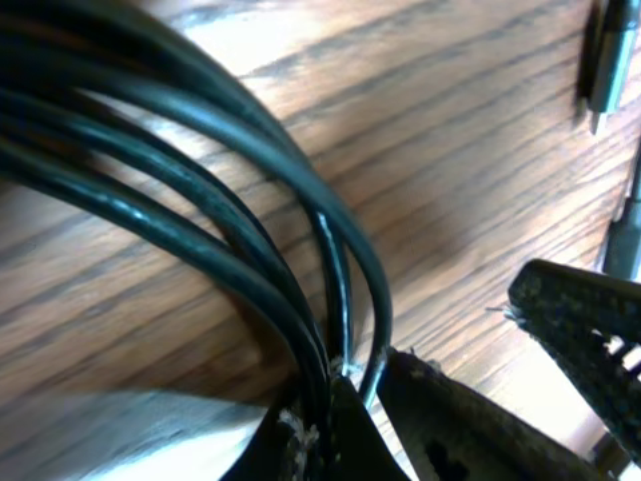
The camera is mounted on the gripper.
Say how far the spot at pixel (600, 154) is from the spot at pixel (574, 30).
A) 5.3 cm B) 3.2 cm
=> A
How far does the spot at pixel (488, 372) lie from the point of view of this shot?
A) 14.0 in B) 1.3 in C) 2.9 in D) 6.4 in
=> D
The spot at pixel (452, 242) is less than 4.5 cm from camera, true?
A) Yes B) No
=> B
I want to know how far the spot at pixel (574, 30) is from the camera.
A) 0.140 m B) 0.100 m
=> B
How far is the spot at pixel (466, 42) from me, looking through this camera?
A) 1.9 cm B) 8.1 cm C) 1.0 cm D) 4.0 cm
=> B
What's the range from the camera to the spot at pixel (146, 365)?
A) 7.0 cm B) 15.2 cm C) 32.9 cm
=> A
